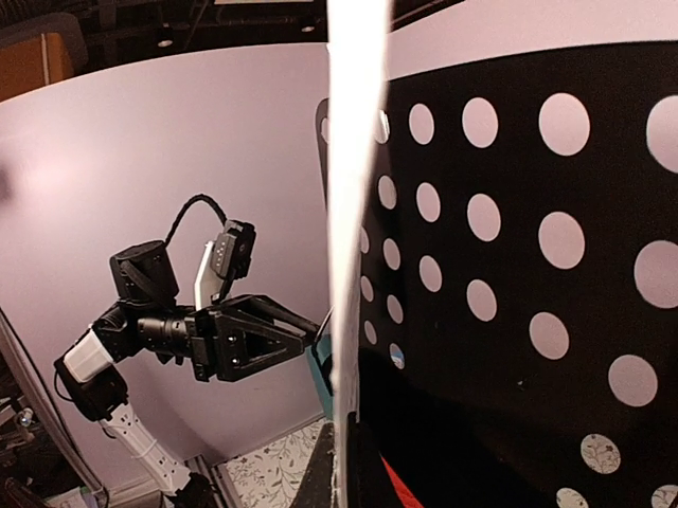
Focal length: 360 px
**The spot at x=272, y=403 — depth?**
87.1 cm

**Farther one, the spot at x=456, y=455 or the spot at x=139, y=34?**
the spot at x=139, y=34

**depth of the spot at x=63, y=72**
171.0 cm

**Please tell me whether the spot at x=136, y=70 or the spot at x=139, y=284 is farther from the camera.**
the spot at x=136, y=70

